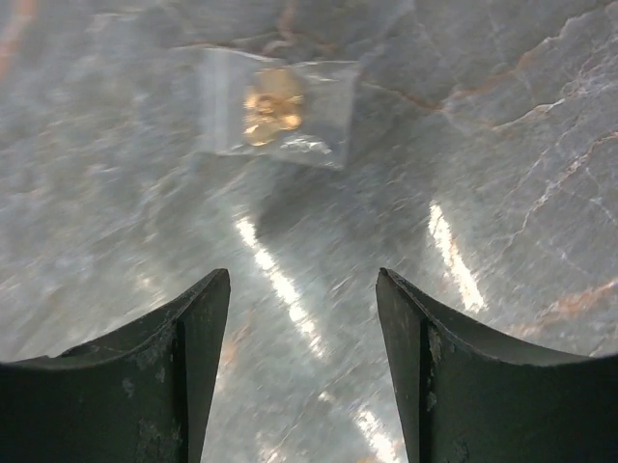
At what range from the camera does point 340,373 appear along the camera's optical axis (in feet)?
0.63

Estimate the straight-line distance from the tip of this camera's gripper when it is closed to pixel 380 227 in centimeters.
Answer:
4.1

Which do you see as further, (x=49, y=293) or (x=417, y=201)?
(x=49, y=293)

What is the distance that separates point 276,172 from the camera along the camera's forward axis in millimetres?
161

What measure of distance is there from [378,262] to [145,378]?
0.12 m

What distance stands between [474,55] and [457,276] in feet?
0.29

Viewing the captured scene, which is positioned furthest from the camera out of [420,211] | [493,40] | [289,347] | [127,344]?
[289,347]

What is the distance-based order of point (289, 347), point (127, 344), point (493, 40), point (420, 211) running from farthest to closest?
point (289, 347)
point (420, 211)
point (493, 40)
point (127, 344)

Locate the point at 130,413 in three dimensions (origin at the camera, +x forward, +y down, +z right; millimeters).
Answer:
(66, 32, -31)

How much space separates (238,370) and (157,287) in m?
0.06

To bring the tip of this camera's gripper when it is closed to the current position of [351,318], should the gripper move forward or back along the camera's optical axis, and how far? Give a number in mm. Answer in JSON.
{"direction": "forward", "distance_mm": 30}

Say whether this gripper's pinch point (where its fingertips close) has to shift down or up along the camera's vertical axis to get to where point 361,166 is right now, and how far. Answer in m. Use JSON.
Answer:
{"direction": "up", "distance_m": 0.045}

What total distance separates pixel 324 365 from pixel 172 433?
0.11 metres

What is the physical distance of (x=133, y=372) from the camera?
67mm

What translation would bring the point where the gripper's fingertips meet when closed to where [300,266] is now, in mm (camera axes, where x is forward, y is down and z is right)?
(25, -2, -1)

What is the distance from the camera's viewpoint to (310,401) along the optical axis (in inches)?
7.91

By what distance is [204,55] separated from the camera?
0.488 feet

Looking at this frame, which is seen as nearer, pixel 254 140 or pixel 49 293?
pixel 254 140

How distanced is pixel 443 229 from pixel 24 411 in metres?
0.15

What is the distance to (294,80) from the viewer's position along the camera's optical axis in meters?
0.15

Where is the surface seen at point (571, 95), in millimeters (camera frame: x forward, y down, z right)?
(135, -49, 95)

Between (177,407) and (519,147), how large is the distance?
145 millimetres

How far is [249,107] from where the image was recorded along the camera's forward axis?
0.502 feet

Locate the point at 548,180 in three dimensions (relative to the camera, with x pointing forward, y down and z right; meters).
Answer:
(0.146, -0.020, 0.094)

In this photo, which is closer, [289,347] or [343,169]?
[343,169]

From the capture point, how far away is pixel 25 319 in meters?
0.21

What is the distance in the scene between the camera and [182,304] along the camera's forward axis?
107mm
